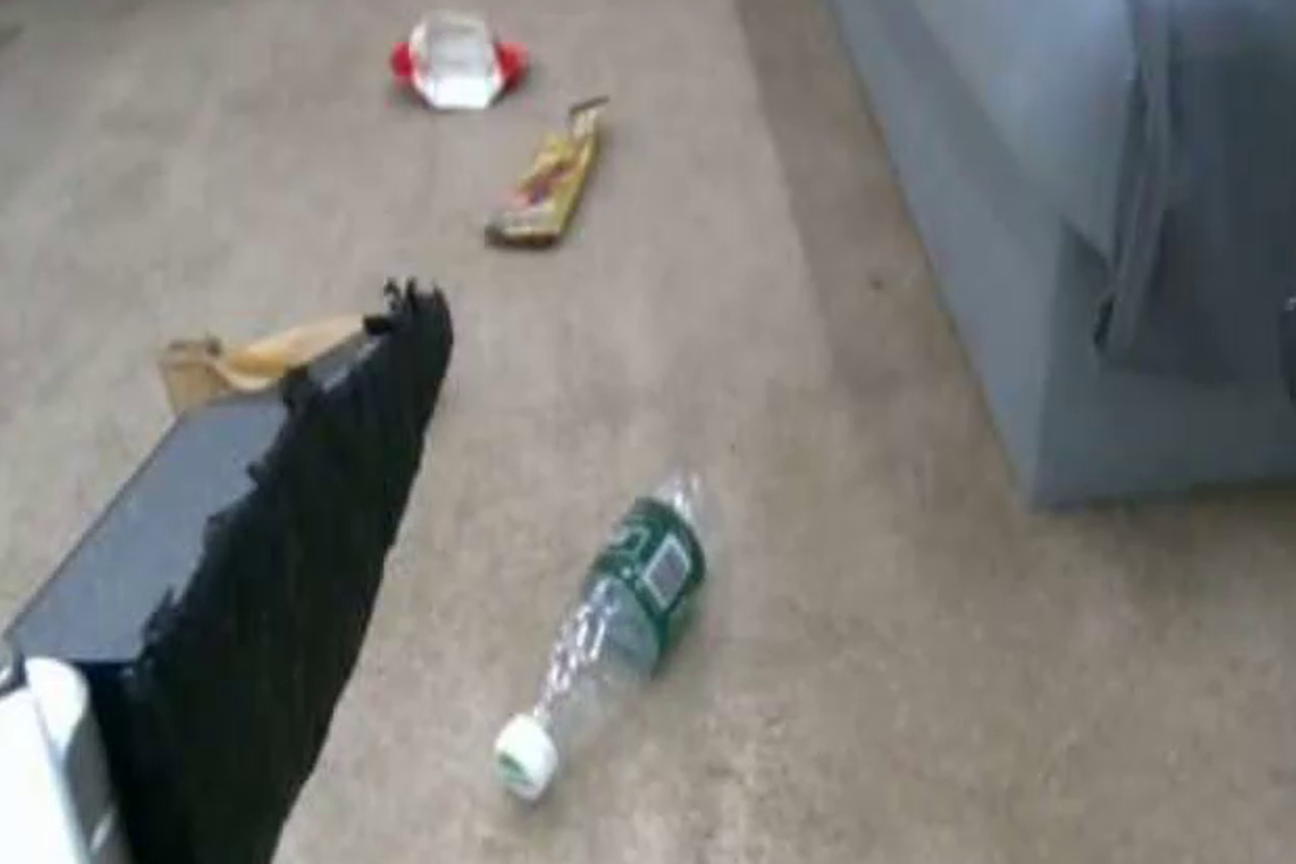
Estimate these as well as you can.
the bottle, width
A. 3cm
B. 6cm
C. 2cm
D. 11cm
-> B
